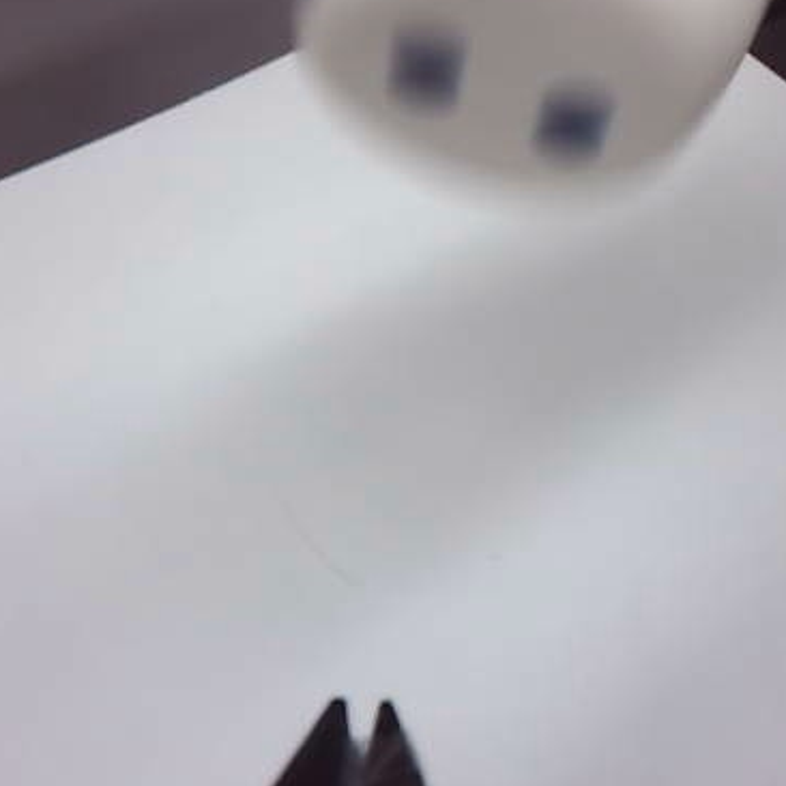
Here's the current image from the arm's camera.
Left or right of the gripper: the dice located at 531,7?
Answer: right
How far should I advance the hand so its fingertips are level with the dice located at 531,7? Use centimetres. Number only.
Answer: 10.6
